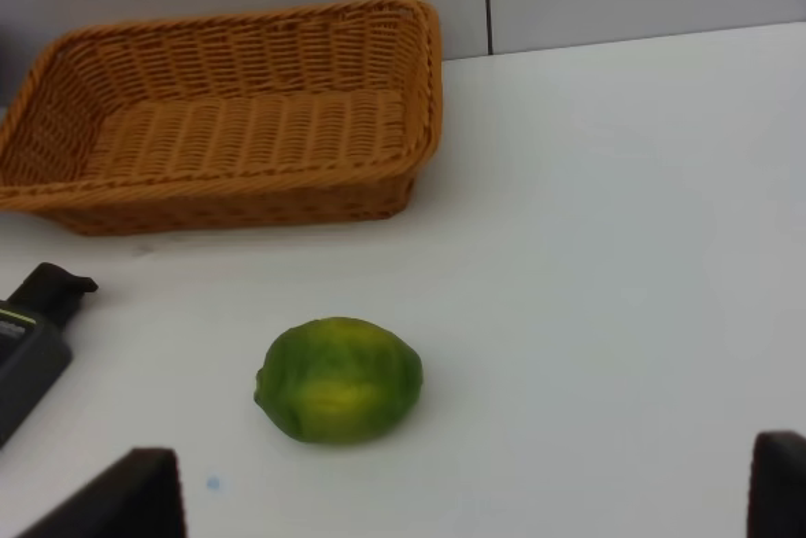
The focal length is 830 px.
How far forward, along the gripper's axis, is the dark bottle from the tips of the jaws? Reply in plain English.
The dark bottle: 0.314 m.
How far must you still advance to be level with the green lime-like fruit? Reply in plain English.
0.247 m in the pointing direction.
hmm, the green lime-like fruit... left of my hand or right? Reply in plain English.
That's left.
